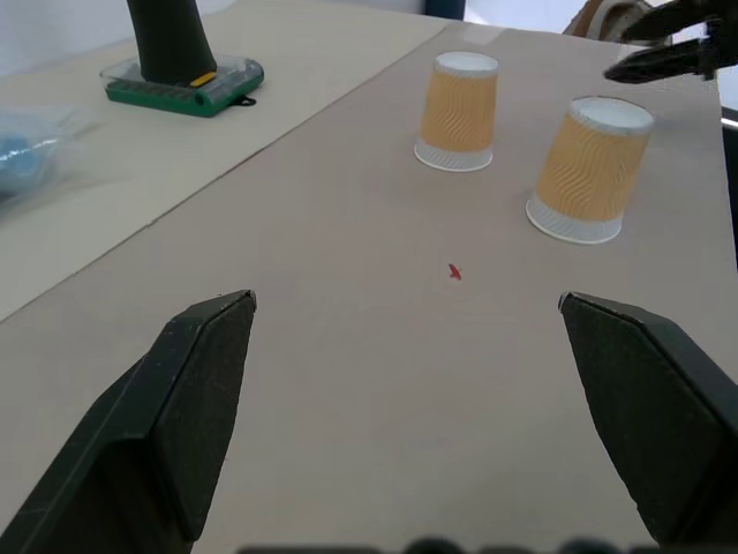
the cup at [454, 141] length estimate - 9.6 centimetres
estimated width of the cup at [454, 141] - 5.7 centimetres
